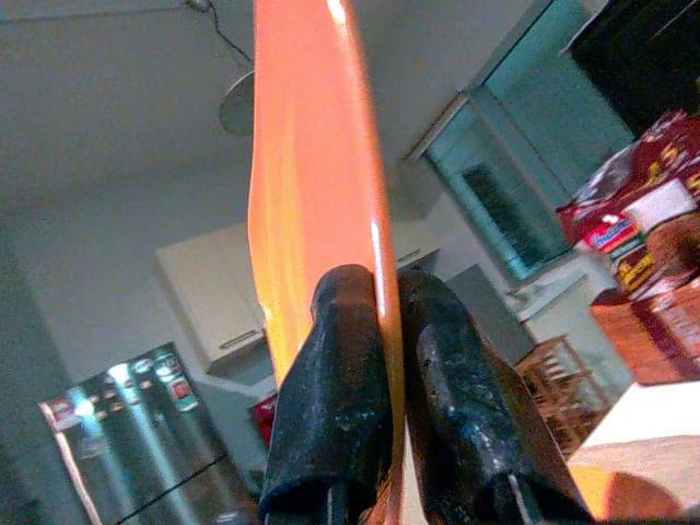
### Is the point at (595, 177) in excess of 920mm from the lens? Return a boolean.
false

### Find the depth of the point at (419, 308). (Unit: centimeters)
7.3

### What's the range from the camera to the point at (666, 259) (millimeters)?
471

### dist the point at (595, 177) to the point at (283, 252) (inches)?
21.2

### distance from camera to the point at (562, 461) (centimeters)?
6.0

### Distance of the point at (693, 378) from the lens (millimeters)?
490

